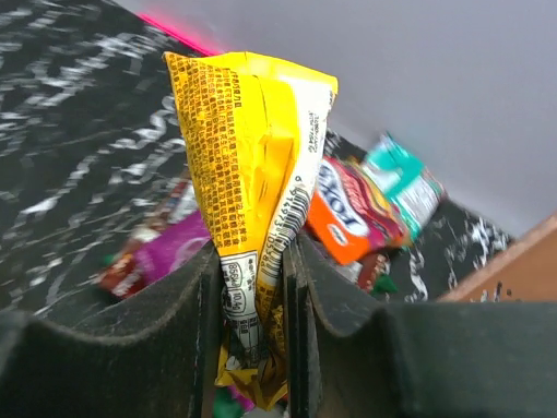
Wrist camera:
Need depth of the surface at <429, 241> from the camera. about 57.8 centimeters
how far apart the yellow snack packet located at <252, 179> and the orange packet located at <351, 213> about 32.8 centimeters
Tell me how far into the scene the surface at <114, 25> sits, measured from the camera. about 64.7 centimeters
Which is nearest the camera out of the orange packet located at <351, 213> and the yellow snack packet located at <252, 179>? the yellow snack packet
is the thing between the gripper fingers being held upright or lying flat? it's being held upright between the fingers.
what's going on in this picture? a black gripper is holding a shiny yellow packet above a dark patterned surface, with several other colourful packets lying behind it.
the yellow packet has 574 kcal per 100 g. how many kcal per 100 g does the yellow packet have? 574 kcal per 100 g
